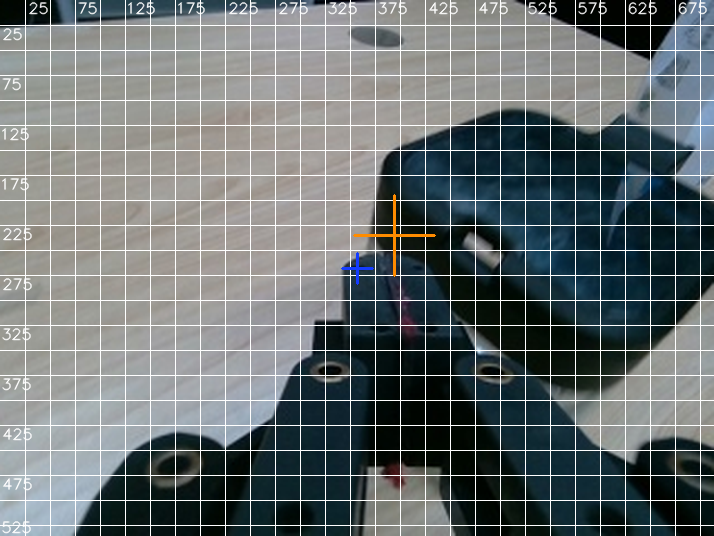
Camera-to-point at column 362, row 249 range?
Maybe 227 millimeters.
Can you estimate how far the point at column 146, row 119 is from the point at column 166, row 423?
My estimate is 196 millimeters.
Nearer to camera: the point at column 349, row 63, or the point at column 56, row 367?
The point at column 56, row 367 is closer.
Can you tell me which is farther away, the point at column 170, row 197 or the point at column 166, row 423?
Looks like the point at column 170, row 197.
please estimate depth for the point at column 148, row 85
Roughly 307 millimeters from the viewpoint.
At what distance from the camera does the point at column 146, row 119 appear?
Maybe 279 millimeters.
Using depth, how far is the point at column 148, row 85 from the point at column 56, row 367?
Estimated: 214 millimeters.
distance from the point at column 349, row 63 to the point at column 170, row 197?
The distance is about 209 millimeters.
